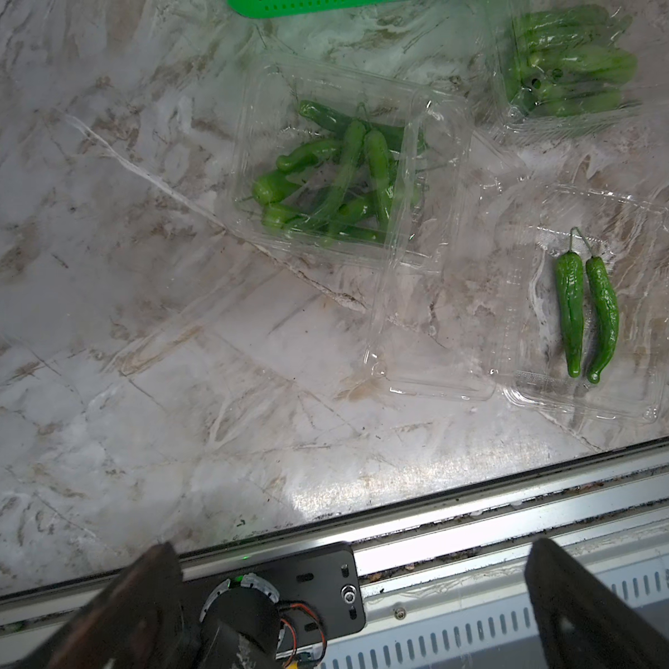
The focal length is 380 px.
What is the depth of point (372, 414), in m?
0.34
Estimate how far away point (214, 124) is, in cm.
32.8
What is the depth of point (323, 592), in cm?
32.1
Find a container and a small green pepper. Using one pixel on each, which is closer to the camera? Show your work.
Container: at (285, 80), depth ≈ 33.4 cm
Small green pepper: at (314, 151), depth ≈ 30.1 cm
Depths: 30.1 < 33.4
Answer: small green pepper
